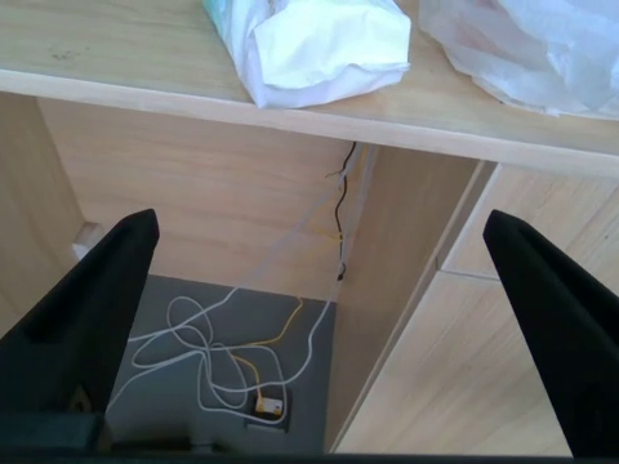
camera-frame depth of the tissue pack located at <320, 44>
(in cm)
27.2 centimeters
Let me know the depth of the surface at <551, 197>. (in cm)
34.3 centimeters
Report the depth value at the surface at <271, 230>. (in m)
1.029 meters
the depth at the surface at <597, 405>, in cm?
8.4 centimeters
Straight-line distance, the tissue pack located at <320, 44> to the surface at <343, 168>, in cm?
59.5 centimeters
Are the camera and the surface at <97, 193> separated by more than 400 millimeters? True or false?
true
